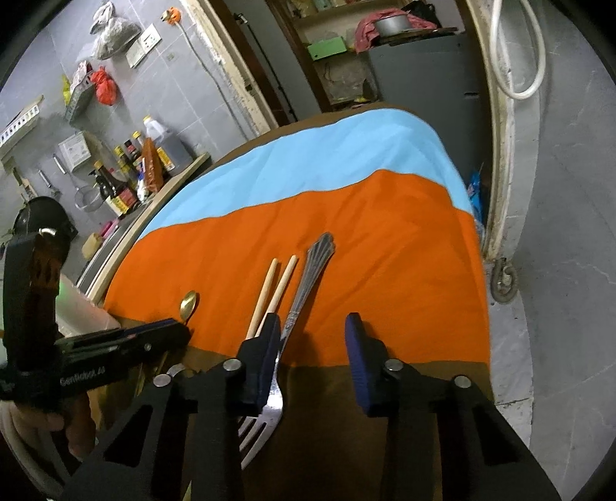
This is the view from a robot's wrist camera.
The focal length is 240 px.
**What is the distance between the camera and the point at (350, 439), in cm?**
8.2

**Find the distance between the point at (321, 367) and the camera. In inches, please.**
4.5

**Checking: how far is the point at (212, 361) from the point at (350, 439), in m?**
0.102

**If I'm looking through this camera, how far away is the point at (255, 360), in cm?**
8.4

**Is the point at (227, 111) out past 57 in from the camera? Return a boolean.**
False

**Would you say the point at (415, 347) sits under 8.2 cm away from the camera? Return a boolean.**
False

